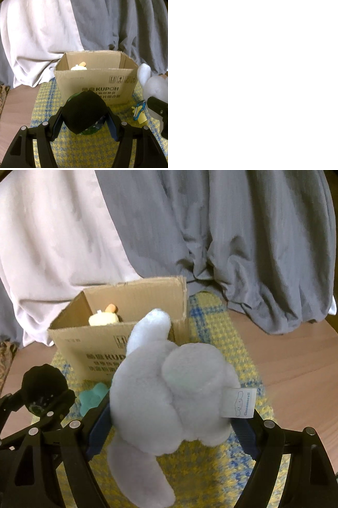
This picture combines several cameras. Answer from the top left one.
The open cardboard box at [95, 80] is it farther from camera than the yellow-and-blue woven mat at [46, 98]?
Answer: Nope.
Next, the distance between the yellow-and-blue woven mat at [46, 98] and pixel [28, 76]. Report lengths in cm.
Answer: 16.4
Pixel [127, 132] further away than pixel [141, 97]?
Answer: Nope.
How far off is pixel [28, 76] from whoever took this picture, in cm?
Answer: 33.8
